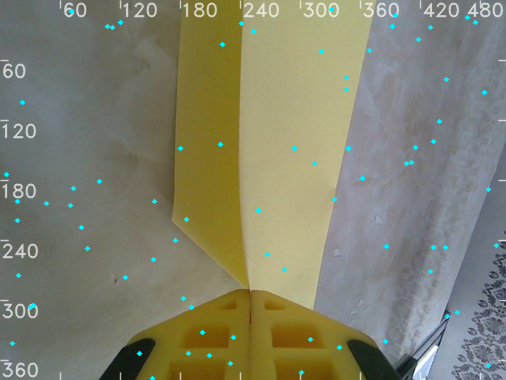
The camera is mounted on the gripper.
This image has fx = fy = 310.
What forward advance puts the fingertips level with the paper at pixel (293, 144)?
~4.4 cm

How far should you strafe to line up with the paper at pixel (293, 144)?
1.6 cm right

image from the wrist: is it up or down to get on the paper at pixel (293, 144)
Up

